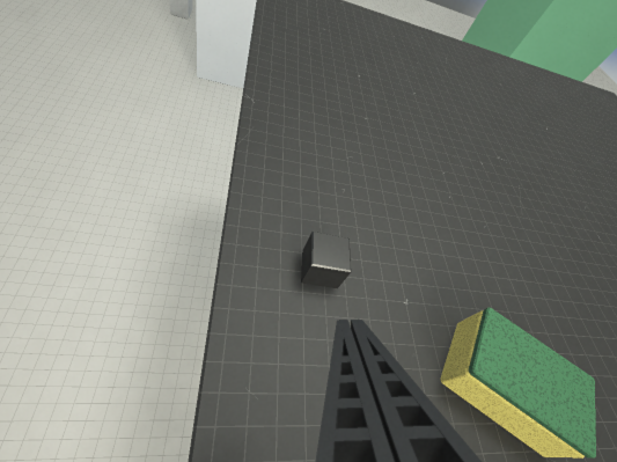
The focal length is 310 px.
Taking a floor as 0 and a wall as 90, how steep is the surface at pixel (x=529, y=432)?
Around 90°.
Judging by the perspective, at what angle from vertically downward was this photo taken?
Around 39°.
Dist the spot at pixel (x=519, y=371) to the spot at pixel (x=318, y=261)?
Around 6 in.
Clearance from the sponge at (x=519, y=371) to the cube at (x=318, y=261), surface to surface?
Around 4 in.
